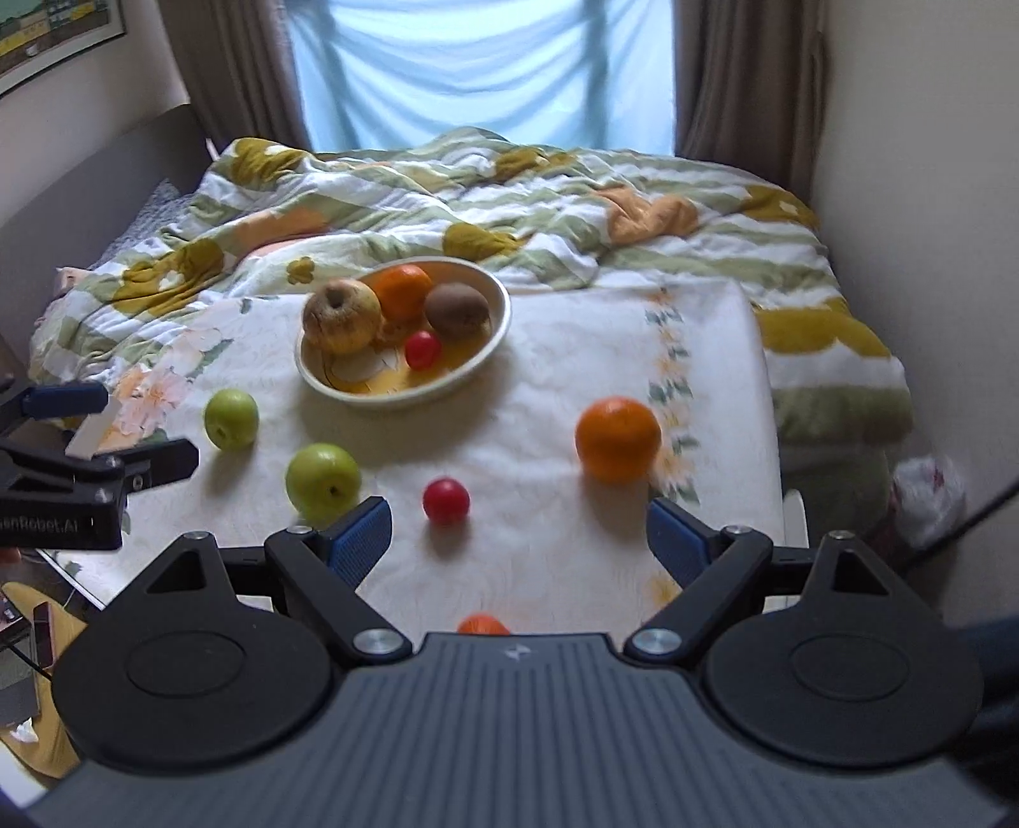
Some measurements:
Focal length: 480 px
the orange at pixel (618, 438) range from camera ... 0.286m
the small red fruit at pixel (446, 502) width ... 0.032m
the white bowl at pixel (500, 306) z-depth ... 0.405m
